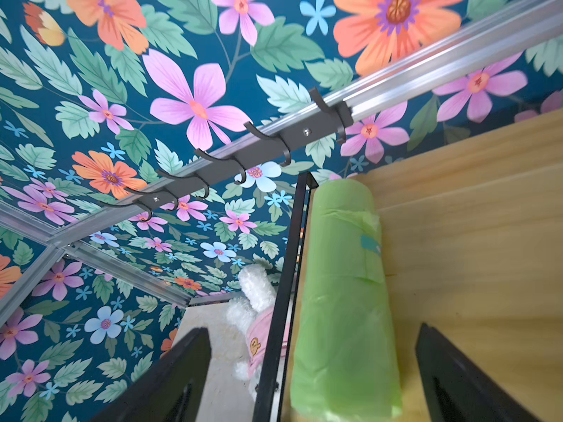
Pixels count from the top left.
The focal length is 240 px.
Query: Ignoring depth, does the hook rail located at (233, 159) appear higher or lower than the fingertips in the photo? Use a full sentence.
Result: In the photo, the hook rail located at (233, 159) appears higher than the fingertips.
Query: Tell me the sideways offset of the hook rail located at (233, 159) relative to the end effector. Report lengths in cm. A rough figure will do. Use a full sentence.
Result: For the fingers to line up with the hook rail located at (233, 159), the hand should shift 10 cm to the left.
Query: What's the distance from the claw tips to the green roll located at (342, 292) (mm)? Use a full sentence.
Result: Measured from the fingertips, the green roll located at (342, 292) is 41 mm away.
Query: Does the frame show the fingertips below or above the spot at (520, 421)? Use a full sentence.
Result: In the frame, the fingertips are above the spot at (520, 421).
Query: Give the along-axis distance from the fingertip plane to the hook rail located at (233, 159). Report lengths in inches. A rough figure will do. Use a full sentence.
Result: For the fingertips to be even with the hook rail located at (233, 159), the arm must advance 10 in.
